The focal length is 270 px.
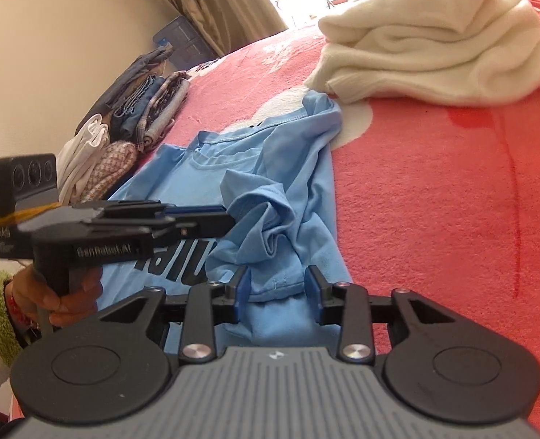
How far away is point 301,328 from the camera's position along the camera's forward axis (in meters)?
0.135

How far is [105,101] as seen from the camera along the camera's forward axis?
1.395 ft

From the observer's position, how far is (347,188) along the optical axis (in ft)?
0.643

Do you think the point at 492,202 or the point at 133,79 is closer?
the point at 492,202

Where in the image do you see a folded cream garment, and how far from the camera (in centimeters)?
(435, 45), 20.4 centimeters

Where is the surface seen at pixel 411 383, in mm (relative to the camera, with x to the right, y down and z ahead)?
(30, 35, 46)

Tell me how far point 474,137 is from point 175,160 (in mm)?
360

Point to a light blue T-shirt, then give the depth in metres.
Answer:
[290,165], 0.232 metres

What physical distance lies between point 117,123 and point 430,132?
20.81 inches

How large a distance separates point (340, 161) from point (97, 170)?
42.2 centimetres

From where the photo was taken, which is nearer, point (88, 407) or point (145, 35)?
point (88, 407)

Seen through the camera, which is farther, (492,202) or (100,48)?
(100,48)

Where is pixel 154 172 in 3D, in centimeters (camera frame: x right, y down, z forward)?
(-16.3, -6.6, 35.7)

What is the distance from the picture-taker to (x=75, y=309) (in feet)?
0.513

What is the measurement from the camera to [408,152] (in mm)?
185

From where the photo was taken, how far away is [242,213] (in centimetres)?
18.3

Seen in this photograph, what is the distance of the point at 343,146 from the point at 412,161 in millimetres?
65

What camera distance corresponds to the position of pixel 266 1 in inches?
45.08

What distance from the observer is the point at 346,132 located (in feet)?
0.762
